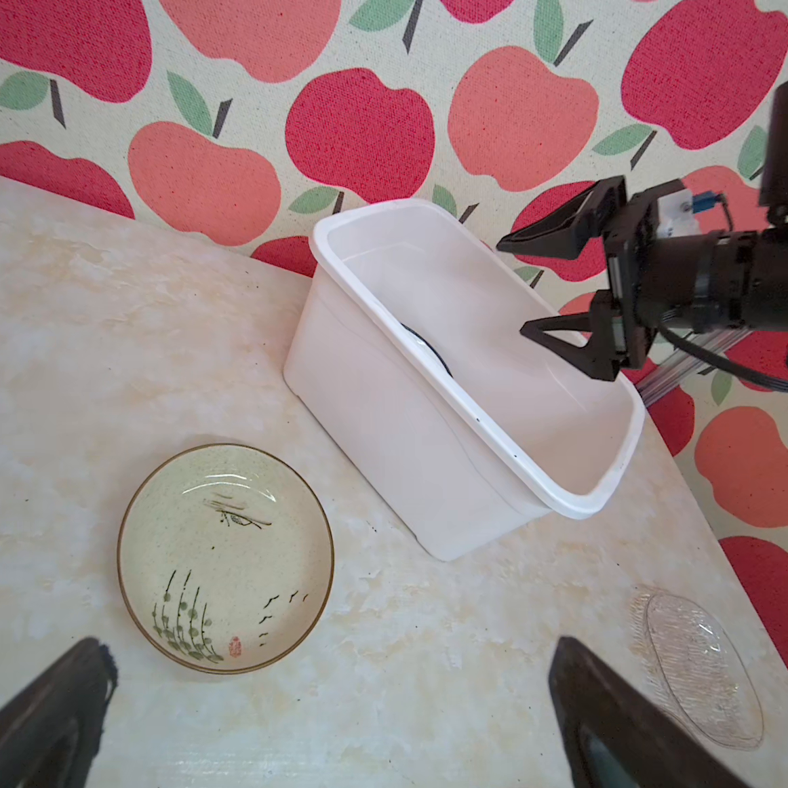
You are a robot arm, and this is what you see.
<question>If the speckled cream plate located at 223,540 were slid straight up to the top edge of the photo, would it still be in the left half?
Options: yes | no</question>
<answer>yes</answer>
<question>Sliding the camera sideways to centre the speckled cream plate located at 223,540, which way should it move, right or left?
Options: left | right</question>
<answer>left</answer>
